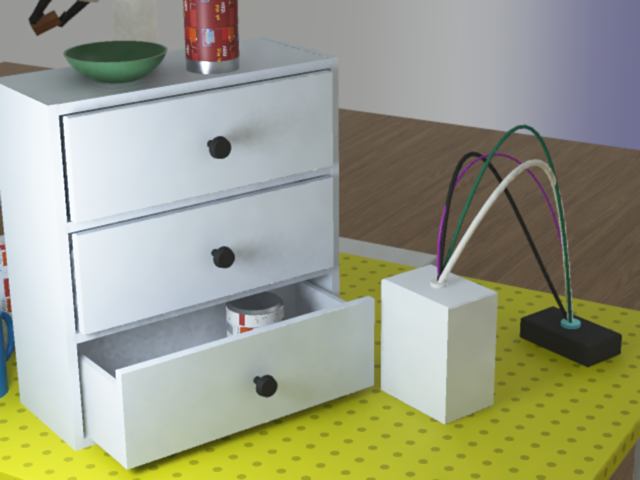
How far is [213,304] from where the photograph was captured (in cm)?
168.7

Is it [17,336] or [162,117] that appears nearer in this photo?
[162,117]

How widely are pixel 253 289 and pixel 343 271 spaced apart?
46.5 cm

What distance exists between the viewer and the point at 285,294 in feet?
6.015

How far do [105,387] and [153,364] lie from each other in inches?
2.76

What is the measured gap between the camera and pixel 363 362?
173.0 centimetres

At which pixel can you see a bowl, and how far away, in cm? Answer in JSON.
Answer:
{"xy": [115, 54], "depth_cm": 163.9}

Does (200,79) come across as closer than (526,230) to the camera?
Yes

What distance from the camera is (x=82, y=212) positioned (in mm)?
1526

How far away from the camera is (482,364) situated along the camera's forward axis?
168.9 centimetres

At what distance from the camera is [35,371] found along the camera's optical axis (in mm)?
1678

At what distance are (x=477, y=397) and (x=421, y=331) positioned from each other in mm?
116

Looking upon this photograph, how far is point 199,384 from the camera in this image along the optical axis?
158.3cm

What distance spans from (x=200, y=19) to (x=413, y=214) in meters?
3.710

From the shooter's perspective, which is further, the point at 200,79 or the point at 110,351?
the point at 110,351

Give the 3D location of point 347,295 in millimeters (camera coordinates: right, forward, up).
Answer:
(42, 2073, -85)

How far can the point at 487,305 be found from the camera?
5.462ft

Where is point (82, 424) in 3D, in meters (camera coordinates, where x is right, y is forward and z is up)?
(-0.286, 1.620, -0.222)
